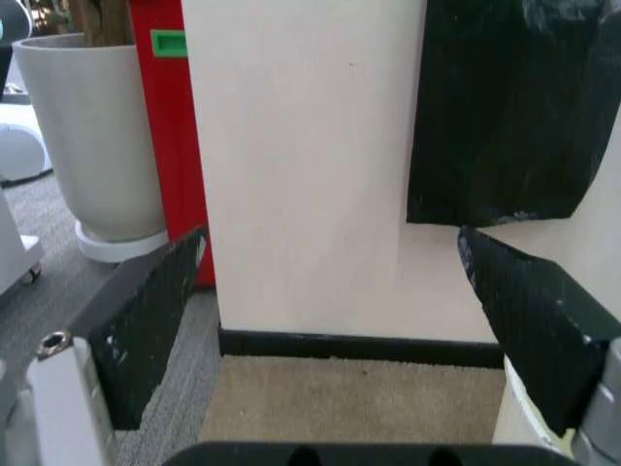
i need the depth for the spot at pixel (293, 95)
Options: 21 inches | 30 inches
21 inches
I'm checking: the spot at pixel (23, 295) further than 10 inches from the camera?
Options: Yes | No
Yes
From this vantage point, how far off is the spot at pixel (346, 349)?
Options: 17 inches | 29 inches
29 inches
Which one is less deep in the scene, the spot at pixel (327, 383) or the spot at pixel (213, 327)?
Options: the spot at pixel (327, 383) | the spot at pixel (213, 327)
the spot at pixel (327, 383)
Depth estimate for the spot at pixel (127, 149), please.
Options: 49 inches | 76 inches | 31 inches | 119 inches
31 inches
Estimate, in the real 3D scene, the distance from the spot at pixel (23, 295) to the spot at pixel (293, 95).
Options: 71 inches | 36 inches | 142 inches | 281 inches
36 inches
